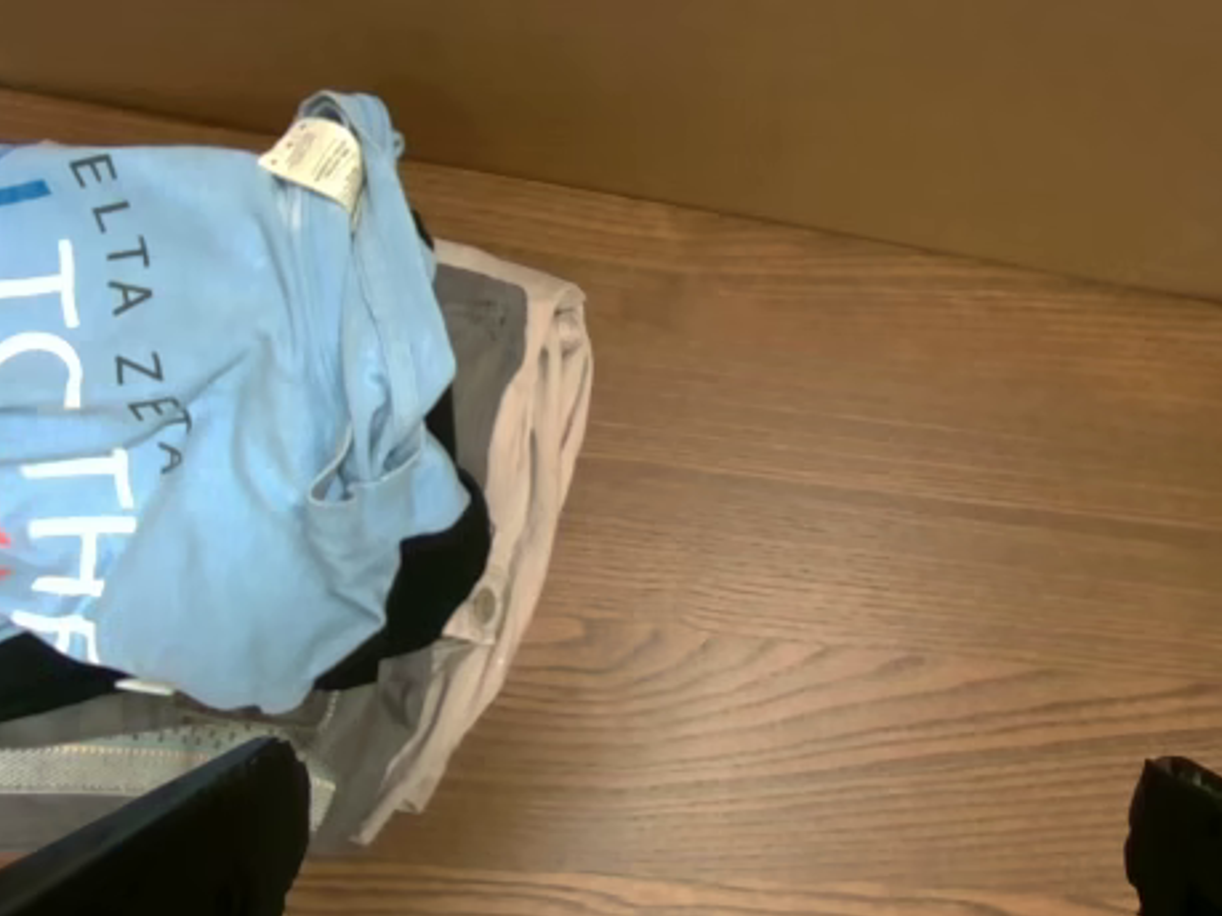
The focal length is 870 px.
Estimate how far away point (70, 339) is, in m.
0.289
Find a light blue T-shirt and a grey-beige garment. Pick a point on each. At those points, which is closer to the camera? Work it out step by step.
Light blue T-shirt: at (161, 355), depth ≈ 29.1 cm
Grey-beige garment: at (360, 733), depth ≈ 36.6 cm
Comparison: 29.1 < 36.6
Answer: light blue T-shirt
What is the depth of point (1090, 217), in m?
0.502
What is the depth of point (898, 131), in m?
0.444
